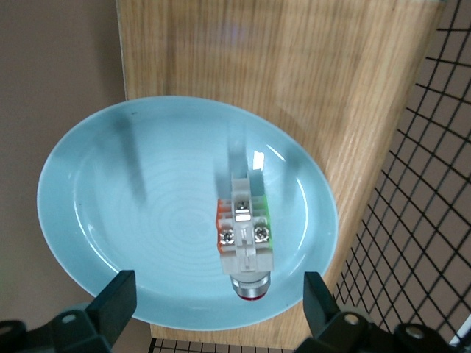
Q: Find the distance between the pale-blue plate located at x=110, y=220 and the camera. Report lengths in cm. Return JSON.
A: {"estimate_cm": 19.7}
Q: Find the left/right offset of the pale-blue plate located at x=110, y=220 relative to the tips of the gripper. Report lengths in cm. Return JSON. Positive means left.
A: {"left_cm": 7.8}
